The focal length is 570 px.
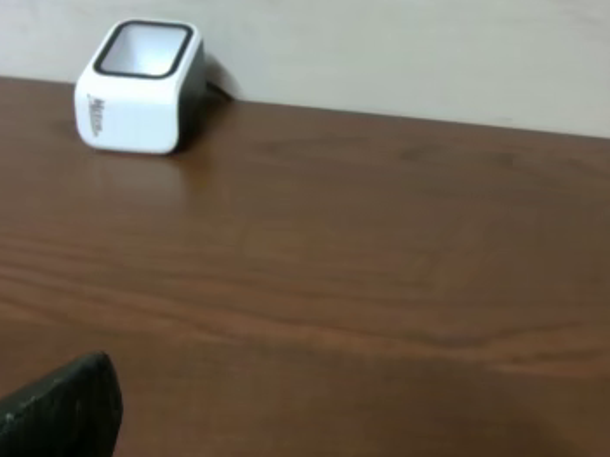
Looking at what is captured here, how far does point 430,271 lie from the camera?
0.373m

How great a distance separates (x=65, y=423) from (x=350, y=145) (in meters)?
0.460

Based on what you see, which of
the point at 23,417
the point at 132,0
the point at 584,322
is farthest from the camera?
the point at 132,0

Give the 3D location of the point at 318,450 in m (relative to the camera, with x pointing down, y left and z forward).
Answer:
(0.103, -0.008, 0.270)

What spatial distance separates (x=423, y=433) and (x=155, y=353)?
0.486ft

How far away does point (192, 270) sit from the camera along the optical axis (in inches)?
15.02

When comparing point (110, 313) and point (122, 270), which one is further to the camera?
point (122, 270)

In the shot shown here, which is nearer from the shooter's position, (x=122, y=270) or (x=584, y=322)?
(x=584, y=322)

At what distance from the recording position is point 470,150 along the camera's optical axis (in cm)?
51.9

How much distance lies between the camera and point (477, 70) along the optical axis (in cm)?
54.3

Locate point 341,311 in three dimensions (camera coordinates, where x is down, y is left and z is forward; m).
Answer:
(0.050, -0.023, 0.345)

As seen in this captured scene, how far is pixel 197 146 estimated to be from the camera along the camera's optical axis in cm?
52.4

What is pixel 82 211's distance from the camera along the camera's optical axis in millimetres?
439

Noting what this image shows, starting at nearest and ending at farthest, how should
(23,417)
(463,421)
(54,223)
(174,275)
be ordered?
(23,417)
(463,421)
(174,275)
(54,223)

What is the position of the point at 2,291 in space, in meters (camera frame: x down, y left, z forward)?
(0.036, 0.176, 0.369)

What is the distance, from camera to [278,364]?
314mm

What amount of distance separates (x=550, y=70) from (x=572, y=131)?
7.3 cm

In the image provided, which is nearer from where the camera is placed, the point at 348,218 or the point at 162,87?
the point at 348,218

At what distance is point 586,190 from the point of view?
46.0cm

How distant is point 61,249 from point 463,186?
302 millimetres

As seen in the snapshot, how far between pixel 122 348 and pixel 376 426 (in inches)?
5.68

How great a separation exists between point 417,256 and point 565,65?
0.942 ft

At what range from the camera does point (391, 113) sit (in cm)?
58.8
